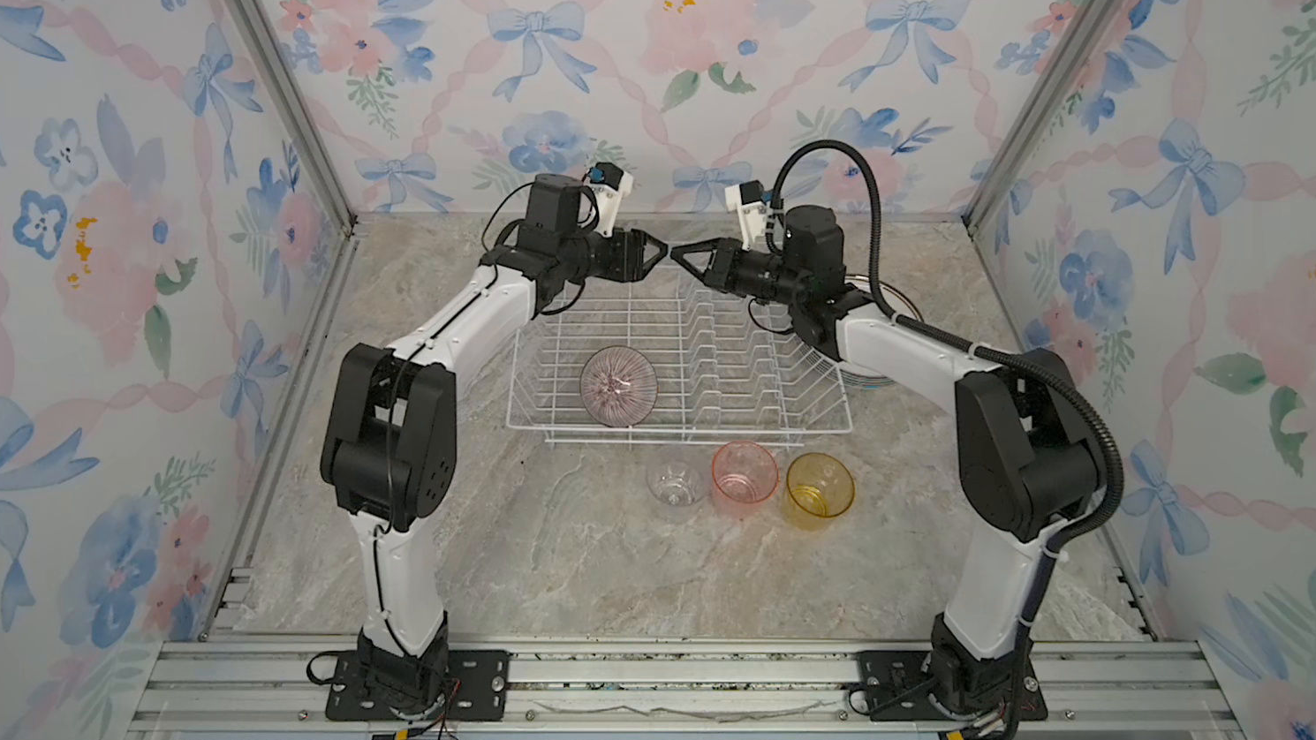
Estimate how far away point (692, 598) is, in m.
0.820
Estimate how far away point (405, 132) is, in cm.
112.5
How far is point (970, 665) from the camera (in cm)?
64.5
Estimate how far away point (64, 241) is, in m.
0.621
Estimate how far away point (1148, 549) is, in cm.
86.0
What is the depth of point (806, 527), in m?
0.870
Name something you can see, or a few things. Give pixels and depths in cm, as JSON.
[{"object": "pink glass cup", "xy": [743, 480], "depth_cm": 90.6}, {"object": "aluminium base rail", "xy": [575, 713], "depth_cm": 74.2}]
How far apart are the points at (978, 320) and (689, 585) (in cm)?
64.7
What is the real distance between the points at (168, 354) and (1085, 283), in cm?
124.5
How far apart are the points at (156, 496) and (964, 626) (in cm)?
88.5
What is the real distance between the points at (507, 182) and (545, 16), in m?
0.326
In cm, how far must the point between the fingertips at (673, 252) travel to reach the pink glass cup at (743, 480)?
32.8
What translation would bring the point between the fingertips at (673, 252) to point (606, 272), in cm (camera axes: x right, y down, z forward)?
-9.0, 2.8, -4.9
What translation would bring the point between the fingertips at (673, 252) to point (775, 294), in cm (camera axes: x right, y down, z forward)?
11.8, 5.6, -8.5
